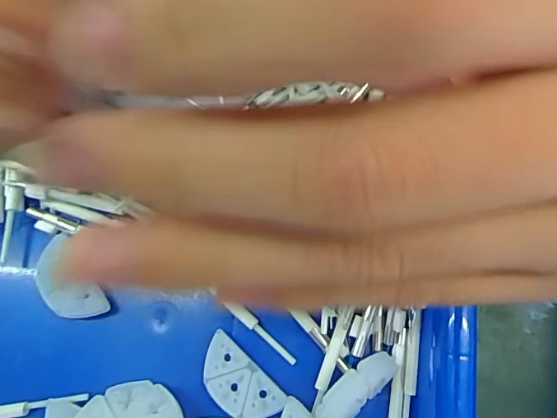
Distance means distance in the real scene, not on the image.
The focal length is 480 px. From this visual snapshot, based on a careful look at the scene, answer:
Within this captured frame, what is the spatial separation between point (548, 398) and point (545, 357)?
17mm

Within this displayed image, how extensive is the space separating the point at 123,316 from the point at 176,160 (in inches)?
6.47

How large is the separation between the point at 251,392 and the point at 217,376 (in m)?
0.015

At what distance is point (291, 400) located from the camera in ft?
0.609

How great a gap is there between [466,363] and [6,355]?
0.187 metres

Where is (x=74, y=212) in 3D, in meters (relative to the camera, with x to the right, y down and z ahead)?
(-0.088, 0.001, 0.224)

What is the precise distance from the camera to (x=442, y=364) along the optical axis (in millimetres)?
173

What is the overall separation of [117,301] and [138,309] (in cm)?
1.0

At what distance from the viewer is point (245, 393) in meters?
0.191

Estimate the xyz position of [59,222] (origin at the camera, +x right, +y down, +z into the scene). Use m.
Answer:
(-0.093, 0.005, 0.222)

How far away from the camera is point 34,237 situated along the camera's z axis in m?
0.238

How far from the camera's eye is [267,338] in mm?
200

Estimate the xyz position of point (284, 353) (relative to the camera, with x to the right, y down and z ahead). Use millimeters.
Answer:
(3, 59, 199)

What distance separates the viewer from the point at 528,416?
0.675ft

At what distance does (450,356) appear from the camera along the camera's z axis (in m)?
0.170

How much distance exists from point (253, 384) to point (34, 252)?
0.121 metres

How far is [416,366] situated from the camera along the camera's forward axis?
186 mm

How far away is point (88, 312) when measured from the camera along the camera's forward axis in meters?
0.211
